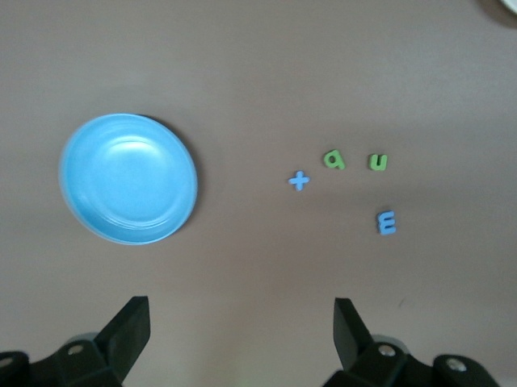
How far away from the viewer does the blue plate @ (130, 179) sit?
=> around 48.1 cm
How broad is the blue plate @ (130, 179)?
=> around 20.4 cm
